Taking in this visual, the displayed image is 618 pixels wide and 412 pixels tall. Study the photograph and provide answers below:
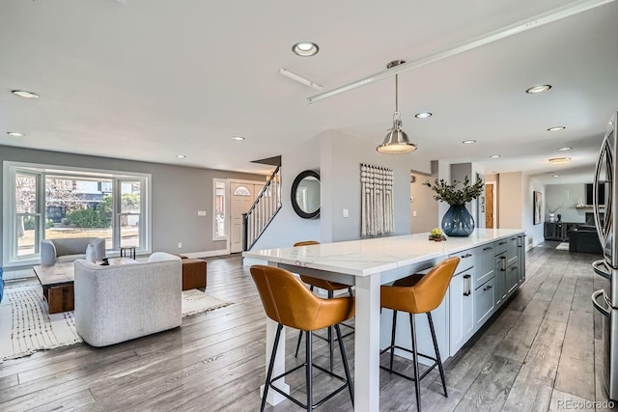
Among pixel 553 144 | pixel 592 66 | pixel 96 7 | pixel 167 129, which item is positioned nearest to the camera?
pixel 96 7

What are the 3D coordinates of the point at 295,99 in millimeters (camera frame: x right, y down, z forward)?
(-125, -1020, 3043)

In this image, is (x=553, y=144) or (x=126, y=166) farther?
(x=126, y=166)

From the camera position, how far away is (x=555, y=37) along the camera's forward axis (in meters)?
1.96

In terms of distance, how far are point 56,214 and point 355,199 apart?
5.52 meters

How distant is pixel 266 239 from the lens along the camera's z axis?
232 inches

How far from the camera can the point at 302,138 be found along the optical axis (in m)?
4.61

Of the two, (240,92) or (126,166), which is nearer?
(240,92)

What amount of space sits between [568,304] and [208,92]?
4.84 meters

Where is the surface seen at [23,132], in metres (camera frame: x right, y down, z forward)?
(-3.88, -1.00, 4.31)

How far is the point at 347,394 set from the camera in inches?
80.7

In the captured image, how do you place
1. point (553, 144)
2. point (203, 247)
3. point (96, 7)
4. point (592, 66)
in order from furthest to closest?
point (203, 247), point (553, 144), point (592, 66), point (96, 7)

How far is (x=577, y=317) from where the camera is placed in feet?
11.4

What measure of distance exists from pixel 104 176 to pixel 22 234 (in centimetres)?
166

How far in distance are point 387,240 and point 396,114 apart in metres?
1.22

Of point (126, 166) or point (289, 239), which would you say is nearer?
point (289, 239)

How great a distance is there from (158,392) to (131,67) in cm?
229

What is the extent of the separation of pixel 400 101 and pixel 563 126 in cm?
259

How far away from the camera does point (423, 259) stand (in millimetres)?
2039

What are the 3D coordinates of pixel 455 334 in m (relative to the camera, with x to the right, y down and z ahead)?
(1.14, 1.00, 2.46)

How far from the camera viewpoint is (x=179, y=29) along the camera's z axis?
1871mm

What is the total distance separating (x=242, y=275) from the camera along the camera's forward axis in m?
5.68

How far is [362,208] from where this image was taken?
15.3 ft
